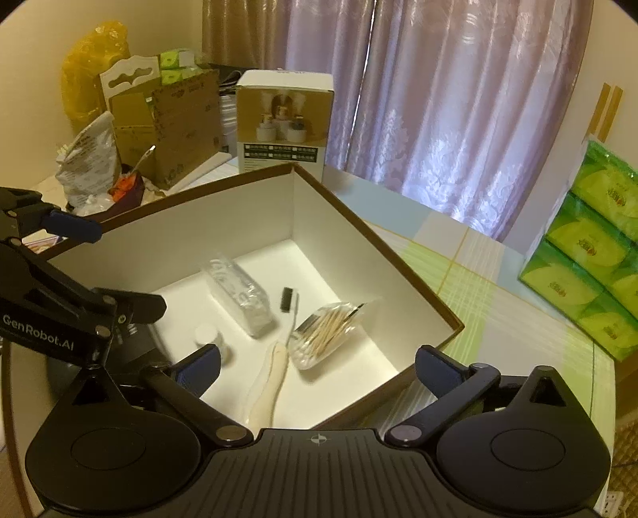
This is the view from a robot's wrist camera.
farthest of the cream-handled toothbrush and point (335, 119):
Point (335, 119).
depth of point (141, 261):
11.3 inches.
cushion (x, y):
No cushion in view.
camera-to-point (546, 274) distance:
14.1 inches.
